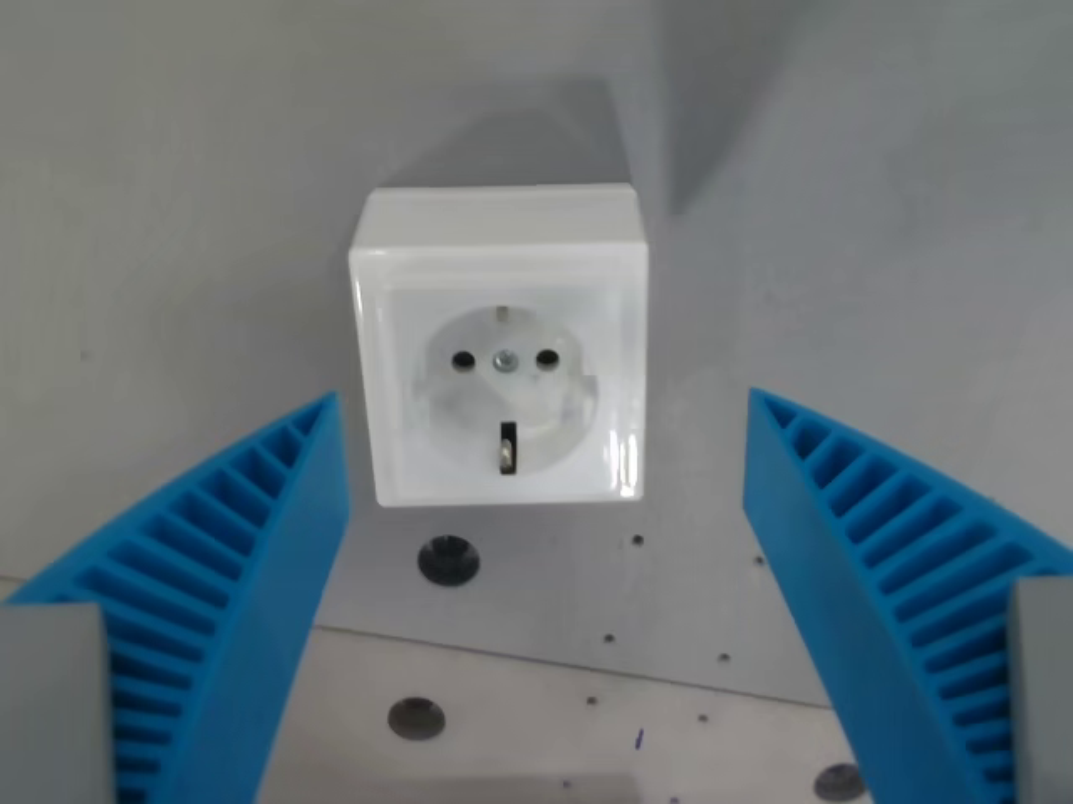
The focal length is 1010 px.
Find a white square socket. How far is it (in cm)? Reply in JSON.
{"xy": [500, 297], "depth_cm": 20.7}
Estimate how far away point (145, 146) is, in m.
0.240
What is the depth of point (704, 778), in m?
0.334
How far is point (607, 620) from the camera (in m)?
0.305
